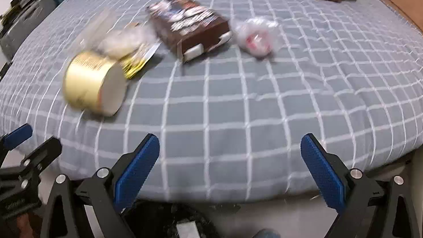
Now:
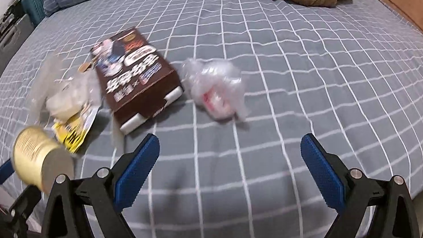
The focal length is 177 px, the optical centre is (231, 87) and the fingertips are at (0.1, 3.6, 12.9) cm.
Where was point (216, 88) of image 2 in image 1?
[258, 32]
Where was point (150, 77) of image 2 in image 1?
[209, 23]
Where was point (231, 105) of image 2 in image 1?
[269, 45]
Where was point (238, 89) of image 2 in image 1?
[275, 30]
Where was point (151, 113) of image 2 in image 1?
[207, 47]
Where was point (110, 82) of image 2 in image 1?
[174, 25]
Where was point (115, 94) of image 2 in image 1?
[181, 31]
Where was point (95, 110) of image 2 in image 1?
[154, 47]
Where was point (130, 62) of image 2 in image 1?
[190, 14]
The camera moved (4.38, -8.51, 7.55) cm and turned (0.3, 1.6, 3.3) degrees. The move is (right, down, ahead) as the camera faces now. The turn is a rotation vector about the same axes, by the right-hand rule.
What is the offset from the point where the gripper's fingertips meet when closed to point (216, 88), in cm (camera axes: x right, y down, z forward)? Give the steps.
Same point in image 1: (258, 32)
Lens distortion: too large to triangulate
Depth ≈ 18.1 cm
Right of the camera = (x - centre x) × depth / focal length = (216 - 231) × 18.1 / 177 = -1.5 cm
Down from the camera = (y - centre y) × depth / focal length = (88 - 87) × 18.1 / 177 = 0.1 cm
Offset = (right, down, depth) - fingertips = (-1.5, 0.1, 18.1) - (0.1, 3.6, 12.9) = (-1.6, -3.5, 5.2) cm
Between the fingers? no
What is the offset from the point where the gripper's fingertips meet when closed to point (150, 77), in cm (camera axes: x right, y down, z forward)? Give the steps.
Same point in image 1: (209, 23)
Lens distortion: too large to triangulate
Depth ≈ 18.1 cm
Right of the camera ≈ -9.0 cm
Down from the camera ≈ -1.1 cm
Offset = (right, down, depth) - fingertips = (-9.0, -1.1, 18.1) - (0.1, 3.6, 12.9) = (-9.1, -4.7, 5.2) cm
Between the fingers? no
